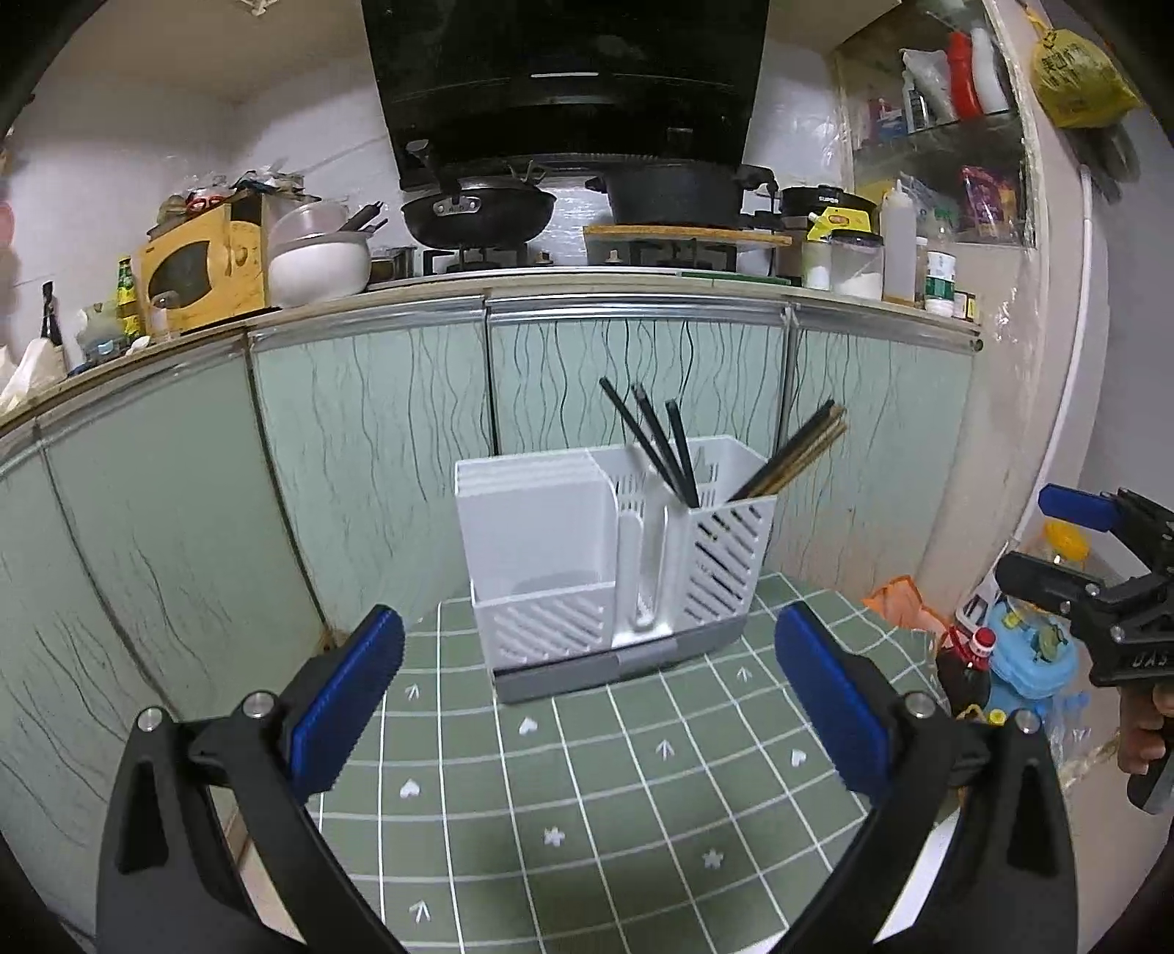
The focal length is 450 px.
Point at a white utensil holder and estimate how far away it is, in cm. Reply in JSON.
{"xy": [585, 558], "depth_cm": 32.2}
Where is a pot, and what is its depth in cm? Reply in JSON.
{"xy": [654, 194], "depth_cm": 72.0}
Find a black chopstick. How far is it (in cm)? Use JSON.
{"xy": [695, 494], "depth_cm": 31.3}
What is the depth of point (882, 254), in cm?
58.9
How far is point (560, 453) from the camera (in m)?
0.351
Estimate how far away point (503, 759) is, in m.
0.291
